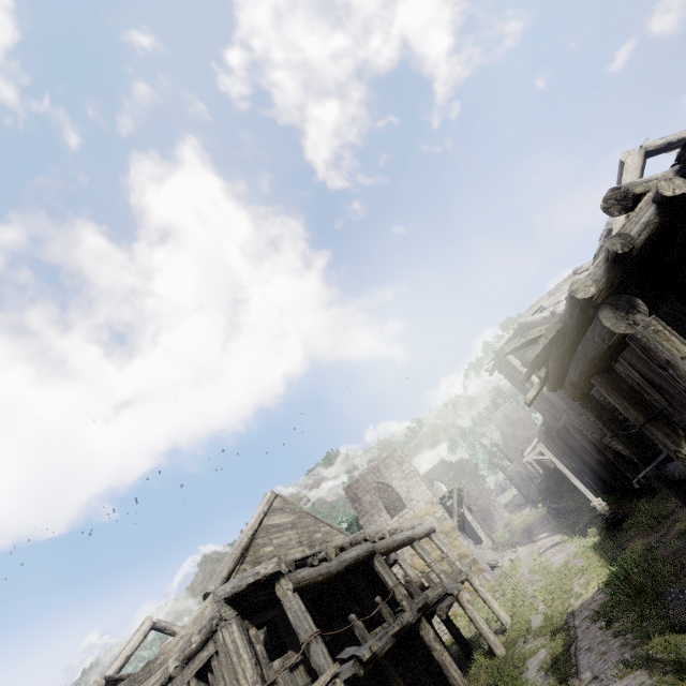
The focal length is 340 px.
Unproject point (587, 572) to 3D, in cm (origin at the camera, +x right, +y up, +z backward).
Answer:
(927, -870, -1298)

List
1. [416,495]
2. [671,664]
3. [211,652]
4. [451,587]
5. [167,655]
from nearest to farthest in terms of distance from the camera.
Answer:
1. [671,664]
2. [211,652]
3. [167,655]
4. [451,587]
5. [416,495]

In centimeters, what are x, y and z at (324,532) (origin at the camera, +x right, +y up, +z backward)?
(-82, -830, -1505)

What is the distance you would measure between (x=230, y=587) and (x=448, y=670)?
6.66 meters

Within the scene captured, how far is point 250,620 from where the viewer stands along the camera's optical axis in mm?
9414

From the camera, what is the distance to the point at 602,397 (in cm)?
1956

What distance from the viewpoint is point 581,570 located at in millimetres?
14109

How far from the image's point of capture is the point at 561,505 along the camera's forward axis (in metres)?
30.2

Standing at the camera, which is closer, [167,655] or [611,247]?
[611,247]

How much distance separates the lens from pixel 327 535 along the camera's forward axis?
49.3 feet

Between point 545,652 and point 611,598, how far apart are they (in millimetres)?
2454

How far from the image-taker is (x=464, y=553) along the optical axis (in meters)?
24.2

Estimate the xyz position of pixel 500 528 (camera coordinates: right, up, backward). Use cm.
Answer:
(1954, -2314, -4269)

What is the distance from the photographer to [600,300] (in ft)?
15.8

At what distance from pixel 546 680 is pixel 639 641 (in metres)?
2.62

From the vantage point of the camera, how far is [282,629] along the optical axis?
388 inches

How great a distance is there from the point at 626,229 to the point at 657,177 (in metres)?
1.45

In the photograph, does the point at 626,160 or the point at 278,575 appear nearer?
the point at 278,575

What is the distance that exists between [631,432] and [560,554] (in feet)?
53.8

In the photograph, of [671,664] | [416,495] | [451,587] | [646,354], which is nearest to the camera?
[646,354]

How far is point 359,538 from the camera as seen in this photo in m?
12.2

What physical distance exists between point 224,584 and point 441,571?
9.29 metres

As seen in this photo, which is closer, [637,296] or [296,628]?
[637,296]
